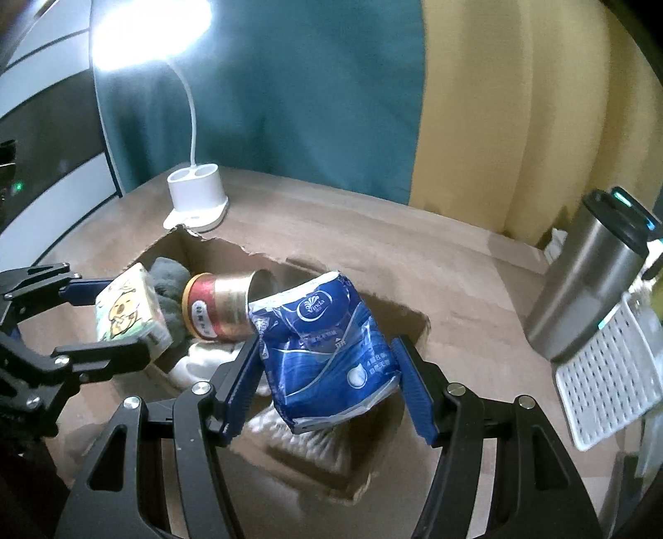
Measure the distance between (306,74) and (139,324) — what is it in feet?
1.273

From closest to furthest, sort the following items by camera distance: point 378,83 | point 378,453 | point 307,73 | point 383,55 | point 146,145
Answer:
point 378,453, point 383,55, point 378,83, point 307,73, point 146,145

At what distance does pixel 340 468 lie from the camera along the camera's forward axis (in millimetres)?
115

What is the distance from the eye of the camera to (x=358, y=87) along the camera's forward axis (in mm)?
292

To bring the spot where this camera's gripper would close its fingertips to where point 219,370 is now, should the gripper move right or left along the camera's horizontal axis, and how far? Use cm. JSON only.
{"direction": "left", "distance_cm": 4.3}

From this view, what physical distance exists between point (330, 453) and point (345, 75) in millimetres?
417

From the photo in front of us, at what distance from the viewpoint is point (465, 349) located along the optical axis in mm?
205

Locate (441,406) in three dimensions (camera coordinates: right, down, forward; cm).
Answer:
(3.6, 4.3, 6.8)

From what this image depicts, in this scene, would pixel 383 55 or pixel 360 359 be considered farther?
pixel 383 55

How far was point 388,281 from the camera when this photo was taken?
27.4 cm

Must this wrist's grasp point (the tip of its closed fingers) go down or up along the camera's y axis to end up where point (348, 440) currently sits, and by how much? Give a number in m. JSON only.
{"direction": "down", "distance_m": 0.064}

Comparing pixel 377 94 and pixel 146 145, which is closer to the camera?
pixel 377 94

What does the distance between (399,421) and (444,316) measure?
153 millimetres

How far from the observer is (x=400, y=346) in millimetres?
107

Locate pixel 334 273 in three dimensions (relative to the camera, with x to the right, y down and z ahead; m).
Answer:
(0.003, 0.002, 0.139)

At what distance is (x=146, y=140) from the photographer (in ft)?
1.590

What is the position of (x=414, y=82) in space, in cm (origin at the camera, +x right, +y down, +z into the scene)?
(11.2, -24.9, 25.6)

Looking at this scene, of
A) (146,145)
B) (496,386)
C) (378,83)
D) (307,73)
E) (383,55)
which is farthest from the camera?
(146,145)

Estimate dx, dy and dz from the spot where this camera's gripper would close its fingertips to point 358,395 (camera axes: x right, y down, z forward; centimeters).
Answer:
(1.2, 1.7, -2.9)

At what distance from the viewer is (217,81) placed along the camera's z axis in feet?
1.184

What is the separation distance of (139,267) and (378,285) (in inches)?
8.80

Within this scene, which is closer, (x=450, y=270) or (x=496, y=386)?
(x=496, y=386)

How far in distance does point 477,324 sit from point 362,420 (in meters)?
0.151

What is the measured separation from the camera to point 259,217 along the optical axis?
0.366 metres

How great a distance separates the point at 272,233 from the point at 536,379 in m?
0.361

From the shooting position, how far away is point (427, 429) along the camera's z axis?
0.217ft

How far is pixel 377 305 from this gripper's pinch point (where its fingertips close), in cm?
4.9
